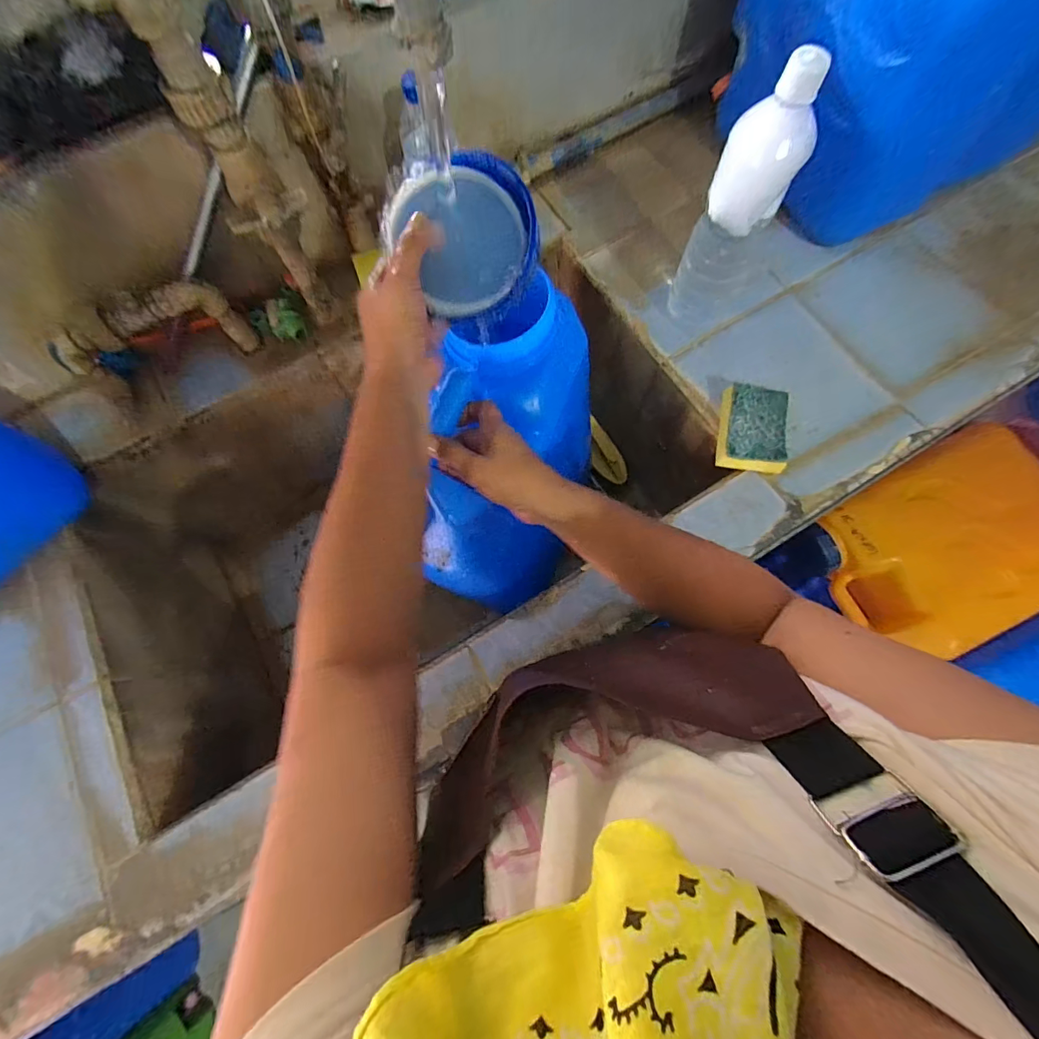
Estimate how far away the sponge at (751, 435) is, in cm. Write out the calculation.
Edge pixels: (752, 385), (752, 472)
Real span ≈ 10.3 cm
Apparent span = 472 − 385 = 87 px
Focal length ≈ 440 px
Distance from the camera = focal length × real span / apparent span = 440 × 10.3 / 87 = 52.1 cm
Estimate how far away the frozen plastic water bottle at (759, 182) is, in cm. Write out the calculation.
Edge pixels: (812, 44), (694, 322)
Real span ≈ 32.4 cm
Apparent span = √((812 − 694)² + (322 − 44)²) = 302 px
Distance from the camera = focal length × real span / apparent span = 440 × 32.4 / 302 = 47.2 cm
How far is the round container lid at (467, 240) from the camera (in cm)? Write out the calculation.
Edge pixels: (406, 179), (495, 309)
Real span ≈ 12.2 cm
Apparent span = √((495 − 406)² + (309 − 179)²) = 158 px
Distance from the camera = focal length × real span / apparent span = 440 × 12.2 / 158 = 34.0 cm
